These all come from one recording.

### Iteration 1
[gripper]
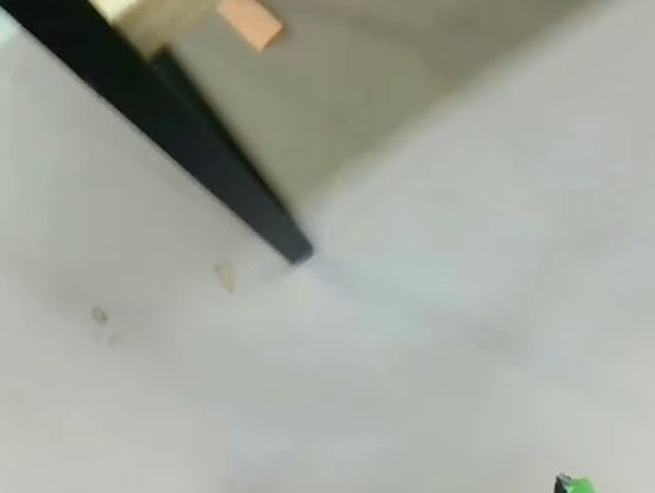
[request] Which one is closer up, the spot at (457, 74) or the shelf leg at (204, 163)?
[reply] shelf leg at (204, 163)
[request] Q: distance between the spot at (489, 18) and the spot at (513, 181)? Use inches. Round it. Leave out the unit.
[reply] 3
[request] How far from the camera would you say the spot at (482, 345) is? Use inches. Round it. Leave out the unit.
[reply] 9
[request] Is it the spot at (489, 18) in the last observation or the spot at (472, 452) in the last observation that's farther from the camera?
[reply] spot at (489, 18) in the last observation

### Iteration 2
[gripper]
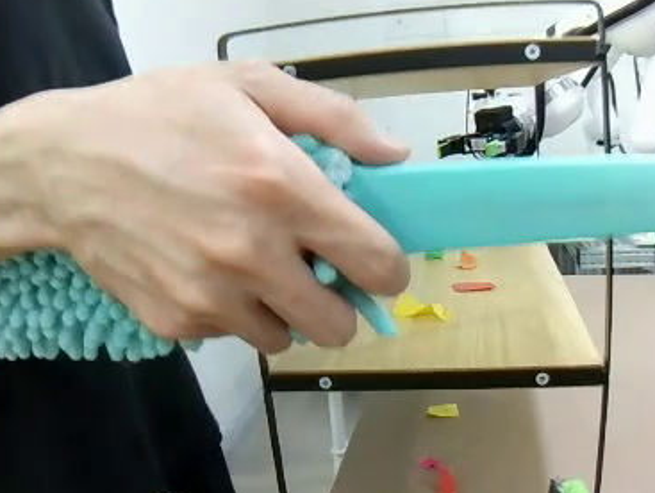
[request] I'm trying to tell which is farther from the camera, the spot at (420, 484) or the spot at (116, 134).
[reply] spot at (420, 484)
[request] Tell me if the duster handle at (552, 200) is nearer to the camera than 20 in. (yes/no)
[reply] yes
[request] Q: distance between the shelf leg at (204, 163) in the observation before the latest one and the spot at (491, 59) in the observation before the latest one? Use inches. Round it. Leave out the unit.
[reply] 6
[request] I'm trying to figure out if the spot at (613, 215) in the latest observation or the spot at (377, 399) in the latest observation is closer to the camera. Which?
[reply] spot at (613, 215) in the latest observation

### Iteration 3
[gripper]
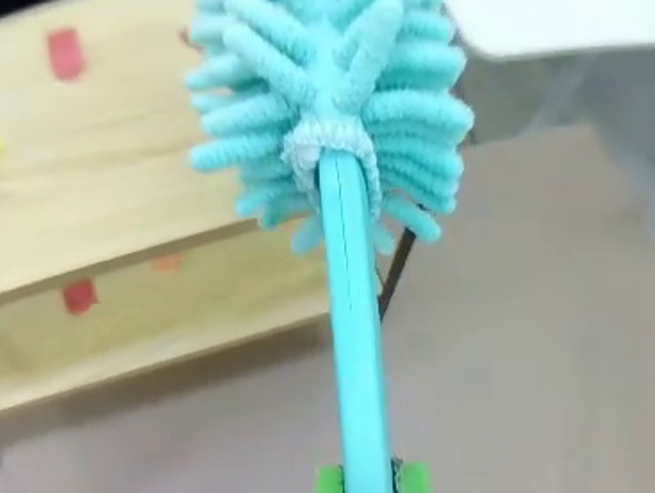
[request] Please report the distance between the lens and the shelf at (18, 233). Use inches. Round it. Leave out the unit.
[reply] 12
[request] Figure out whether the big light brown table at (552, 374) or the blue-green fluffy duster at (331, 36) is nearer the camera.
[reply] blue-green fluffy duster
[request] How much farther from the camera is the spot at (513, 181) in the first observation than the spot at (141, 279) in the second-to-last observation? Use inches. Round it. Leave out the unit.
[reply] 2
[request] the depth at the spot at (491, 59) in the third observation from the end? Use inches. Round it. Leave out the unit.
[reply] 10
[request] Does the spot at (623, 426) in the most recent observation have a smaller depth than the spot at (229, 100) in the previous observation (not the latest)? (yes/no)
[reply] no
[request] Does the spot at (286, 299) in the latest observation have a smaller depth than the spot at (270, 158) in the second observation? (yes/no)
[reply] no
